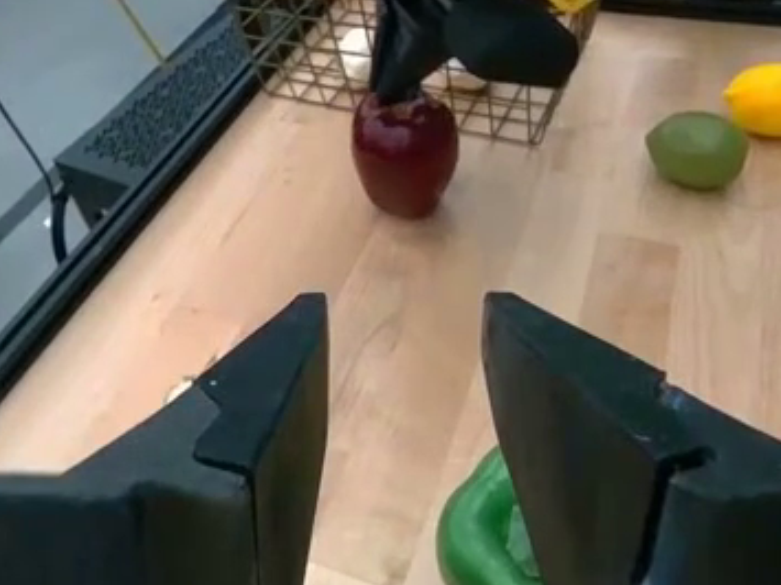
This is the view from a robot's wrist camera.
Question: Someone ordered these by distance from the lens, farthest first: the green pepper @ (480,539), then the apple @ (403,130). Is that correct or wrong?
[1] correct [2] wrong
Answer: 2

Question: To get the green pepper @ (480,539) sharp after focusing on the apple, would the focus have to move farther out?
[1] no [2] yes
Answer: 1

Question: To drag a selection box from the center of the apple to the center of the green pepper @ (480,539) in top-origin pixel coordinates, would the y displacement be negative or positive?
[1] negative [2] positive
Answer: 2

Question: Turn the image a quarter turn counterclockwise. Which of the apple or the green pepper @ (480,539) would then be further right?
[1] the green pepper [2] the apple
Answer: 1

